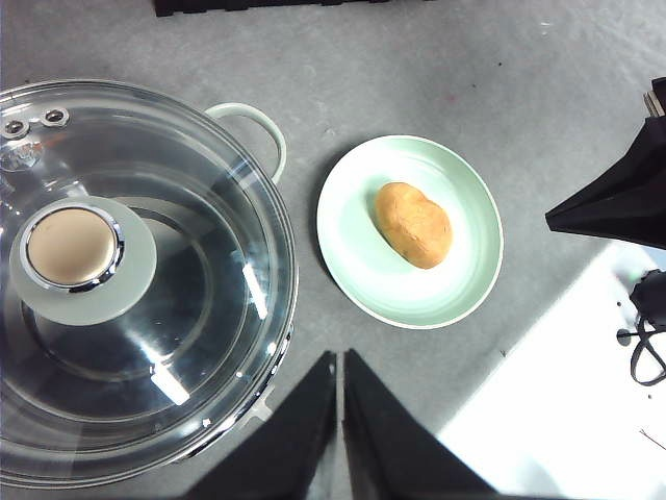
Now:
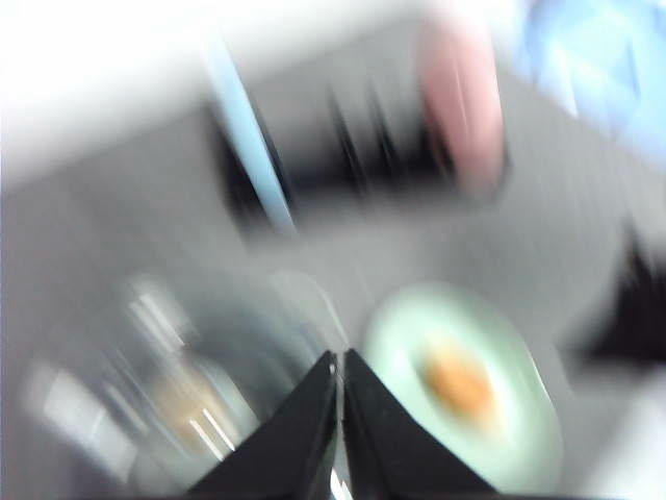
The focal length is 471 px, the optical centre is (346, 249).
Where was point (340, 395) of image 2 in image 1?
on the gripper
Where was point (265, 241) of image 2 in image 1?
[192, 22]
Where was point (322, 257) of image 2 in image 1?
[267, 55]
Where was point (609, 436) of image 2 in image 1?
[557, 285]
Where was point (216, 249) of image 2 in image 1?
[124, 26]
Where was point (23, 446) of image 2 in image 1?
out of view
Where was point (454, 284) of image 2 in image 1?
[425, 108]
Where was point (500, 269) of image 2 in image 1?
[480, 94]
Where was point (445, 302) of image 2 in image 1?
[413, 129]
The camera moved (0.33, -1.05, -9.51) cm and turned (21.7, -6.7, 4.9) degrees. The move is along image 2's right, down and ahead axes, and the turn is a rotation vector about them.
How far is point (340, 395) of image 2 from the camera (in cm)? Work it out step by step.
In image 1: it moves with the camera, so can't triangulate
Depth by eye ≈ 10.9 cm
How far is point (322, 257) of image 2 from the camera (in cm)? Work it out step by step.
In image 1: (267, 55)
Lens distortion: small
Corrected for the turn = (267, 55) rotated by (-21.7, 6.7, -4.9) degrees = (319, 249)
Shift in y = 249 - 257 = -8 px, too small to triangulate
Depth by eye ≈ 64.9 cm
